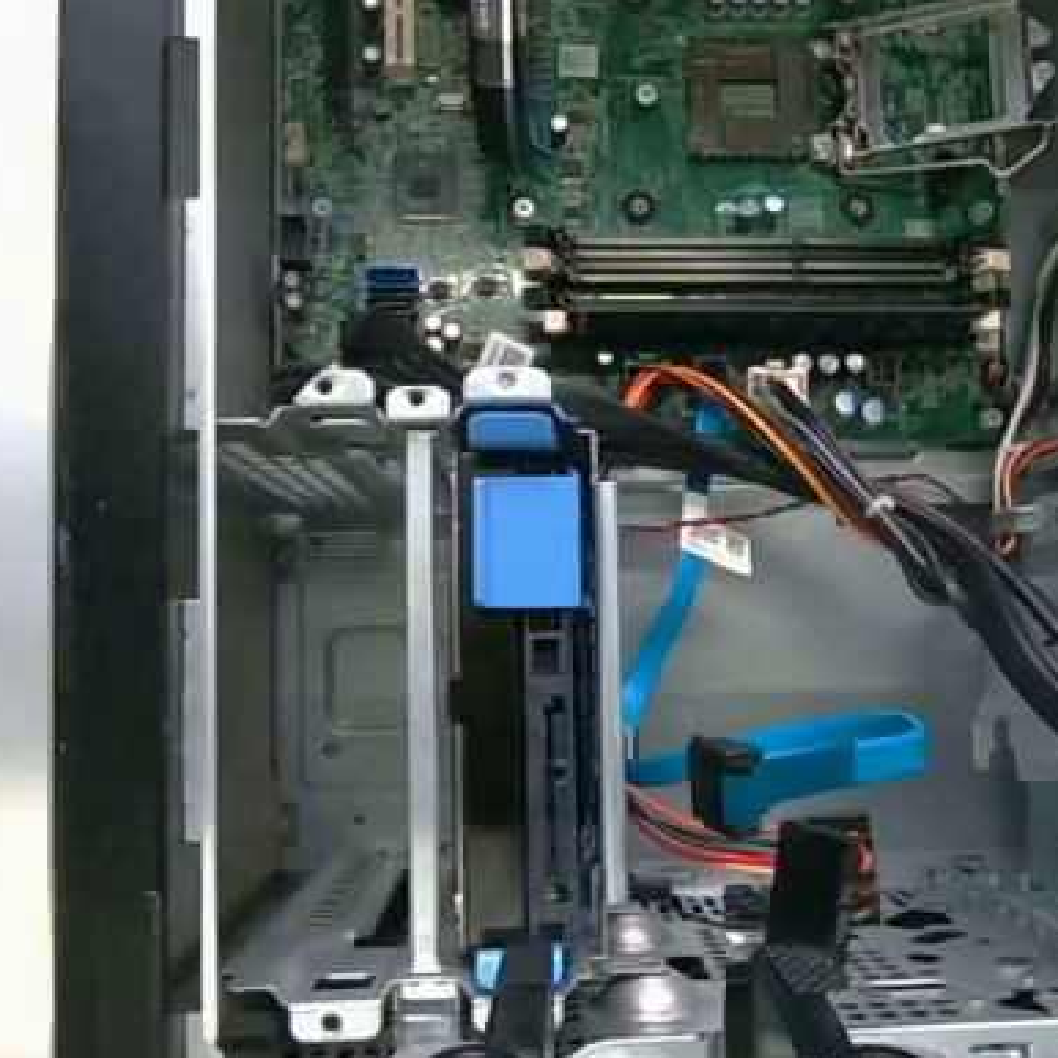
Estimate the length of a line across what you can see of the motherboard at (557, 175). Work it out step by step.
Real span ≈ 24.4 cm
Endpoints: (280, 175), (1004, 175)
Span in pixels = 1004 - 280 = 724 px
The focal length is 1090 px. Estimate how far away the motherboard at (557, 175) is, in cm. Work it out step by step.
Depth = focal length · real span / span in pixels = 1090 · 24.4 / 724 = 36.7 cm
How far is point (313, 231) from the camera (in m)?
0.35
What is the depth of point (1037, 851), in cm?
35.8
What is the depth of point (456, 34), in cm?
36.4
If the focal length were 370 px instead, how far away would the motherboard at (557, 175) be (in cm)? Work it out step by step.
Depth = focal length · real span / span in pixels = 370 · 24.4 / 724 = 12.5 cm
